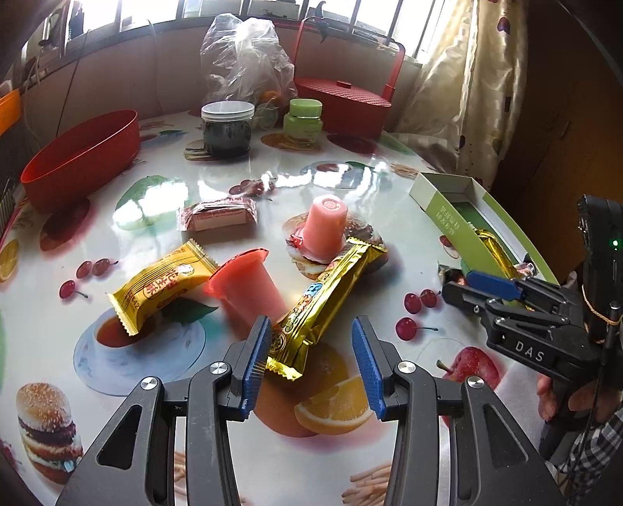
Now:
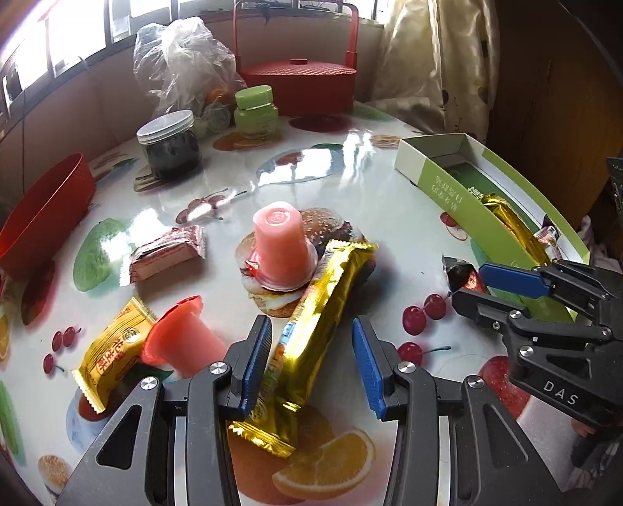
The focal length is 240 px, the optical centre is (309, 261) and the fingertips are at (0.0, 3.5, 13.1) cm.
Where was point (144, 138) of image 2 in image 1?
[207, 115]
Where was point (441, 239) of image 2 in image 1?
[438, 254]
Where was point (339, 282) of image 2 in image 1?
[355, 264]
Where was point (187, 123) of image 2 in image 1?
[249, 114]
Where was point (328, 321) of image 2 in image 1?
[343, 287]
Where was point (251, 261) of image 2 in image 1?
[296, 236]
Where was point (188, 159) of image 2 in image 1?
[240, 145]
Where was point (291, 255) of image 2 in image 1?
[332, 236]
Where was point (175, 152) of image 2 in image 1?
[231, 136]
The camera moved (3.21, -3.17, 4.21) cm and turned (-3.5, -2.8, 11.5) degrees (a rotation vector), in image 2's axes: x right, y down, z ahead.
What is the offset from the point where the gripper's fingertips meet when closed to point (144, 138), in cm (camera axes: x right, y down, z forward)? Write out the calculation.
Match in image 1: (207, 115)
Lens distortion: too large to triangulate
Depth ≈ 18.4 cm
Right of the camera ≈ -17.5 cm
Down from the camera ≈ -13.1 cm
From the fingertips = (right, down, depth) - fingertips = (-17.5, -13.1, 18.4) - (0.0, 3.5, 13.1) = (-17.5, -16.6, 5.3) cm
Between the fingers? no
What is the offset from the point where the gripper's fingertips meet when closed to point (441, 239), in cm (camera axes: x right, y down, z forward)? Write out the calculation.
Match in image 1: (438, 254)
Lens distortion: too large to triangulate
Depth ≈ 17.9 cm
Right of the camera ≈ 11.1 cm
Down from the camera ≈ -1.8 cm
From the fingertips = (right, down, depth) - fingertips = (11.1, -1.8, 17.9) - (0.0, 3.5, 13.1) = (11.1, -5.3, 4.8) cm
Between the fingers? no
